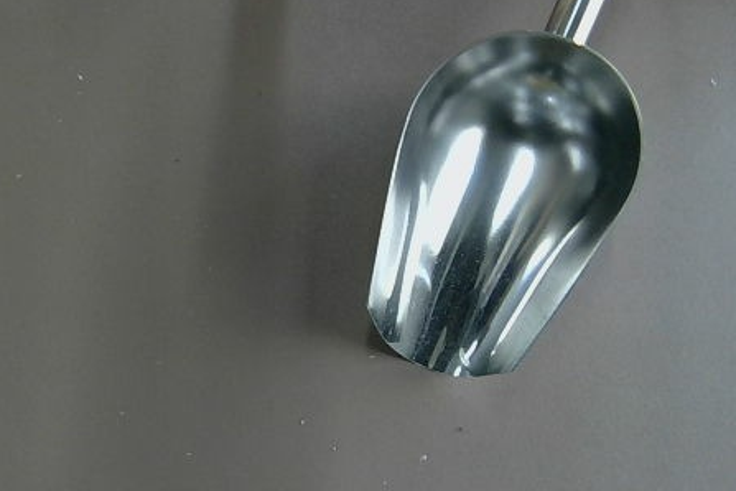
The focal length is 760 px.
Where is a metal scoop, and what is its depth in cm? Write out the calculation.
Position in the image: (507, 219)
Edge pixels: (433, 73), (629, 192)
Apparent size = √((629 - 433)² + (192 - 73)²) = 229 px
Real size ≈ 9.4 cm
Distance from the camera = focal length × real size / apparent size = 760 × 9.4 / 229 = 31.2 cm
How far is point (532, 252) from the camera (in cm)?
32.5
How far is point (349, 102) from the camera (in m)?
0.366
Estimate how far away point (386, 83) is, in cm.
36.6
